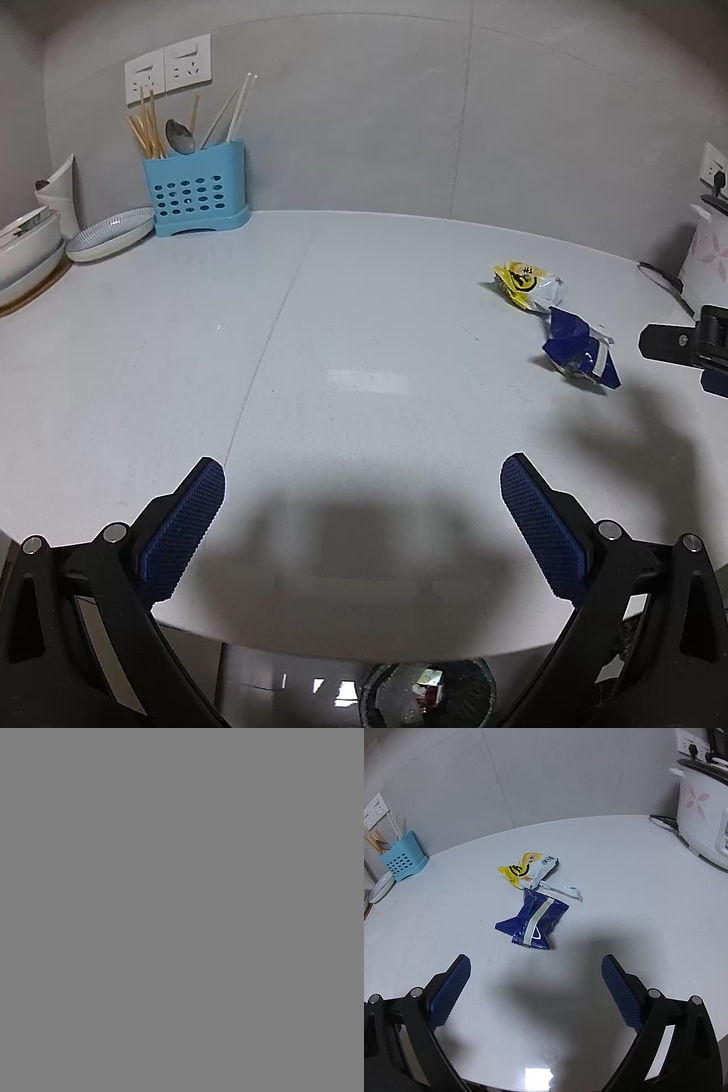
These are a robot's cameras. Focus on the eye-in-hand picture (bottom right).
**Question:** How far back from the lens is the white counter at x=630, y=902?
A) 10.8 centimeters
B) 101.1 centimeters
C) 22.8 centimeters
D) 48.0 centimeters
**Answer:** C)

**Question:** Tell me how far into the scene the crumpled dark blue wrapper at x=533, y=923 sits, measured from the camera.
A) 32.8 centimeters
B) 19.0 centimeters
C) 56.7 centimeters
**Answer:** B)

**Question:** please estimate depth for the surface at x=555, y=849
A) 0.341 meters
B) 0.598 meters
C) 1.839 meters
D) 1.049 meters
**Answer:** A)

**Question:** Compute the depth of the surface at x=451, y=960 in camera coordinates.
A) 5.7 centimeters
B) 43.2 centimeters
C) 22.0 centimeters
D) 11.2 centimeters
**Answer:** C)

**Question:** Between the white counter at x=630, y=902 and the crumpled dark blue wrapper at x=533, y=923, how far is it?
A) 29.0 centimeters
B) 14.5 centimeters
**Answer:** B)

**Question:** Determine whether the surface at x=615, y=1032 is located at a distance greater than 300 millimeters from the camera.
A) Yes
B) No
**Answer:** B)

